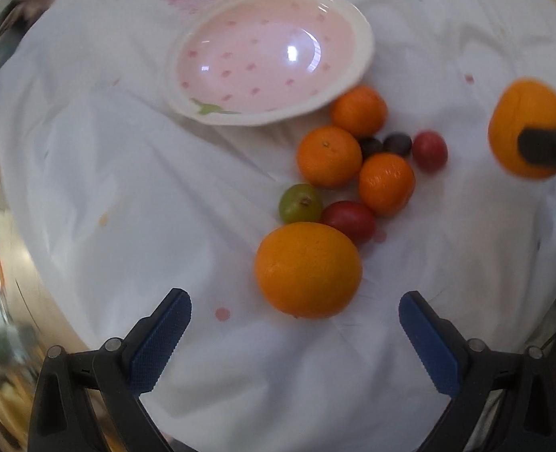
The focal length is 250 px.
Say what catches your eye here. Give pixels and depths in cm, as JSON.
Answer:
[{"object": "green fruit", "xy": [300, 203], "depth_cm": 15.0}, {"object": "empty pink strawberry-shaped plate", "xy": [362, 39], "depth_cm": 15.5}]

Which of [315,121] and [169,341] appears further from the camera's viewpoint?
[315,121]

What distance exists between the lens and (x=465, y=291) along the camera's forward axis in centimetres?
13.5

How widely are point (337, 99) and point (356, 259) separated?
109 millimetres

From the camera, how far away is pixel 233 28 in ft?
0.637

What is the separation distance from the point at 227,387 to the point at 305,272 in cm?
11.1

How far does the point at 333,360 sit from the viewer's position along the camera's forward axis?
146mm

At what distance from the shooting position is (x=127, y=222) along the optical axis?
16.9 cm

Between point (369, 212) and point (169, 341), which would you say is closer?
point (169, 341)

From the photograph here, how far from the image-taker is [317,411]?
13.8cm

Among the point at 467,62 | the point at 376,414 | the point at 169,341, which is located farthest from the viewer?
the point at 467,62

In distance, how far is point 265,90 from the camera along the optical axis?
18.7 centimetres

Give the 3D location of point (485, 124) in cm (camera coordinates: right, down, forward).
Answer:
(18.2, -9.0, 14.7)

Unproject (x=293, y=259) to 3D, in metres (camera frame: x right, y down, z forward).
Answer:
(0.008, 0.016, 0.120)

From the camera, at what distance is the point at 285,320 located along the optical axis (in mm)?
159

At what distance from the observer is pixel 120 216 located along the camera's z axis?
0.169 metres

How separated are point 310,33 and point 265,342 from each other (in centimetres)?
26.9

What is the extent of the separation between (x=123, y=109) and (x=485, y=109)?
347 mm
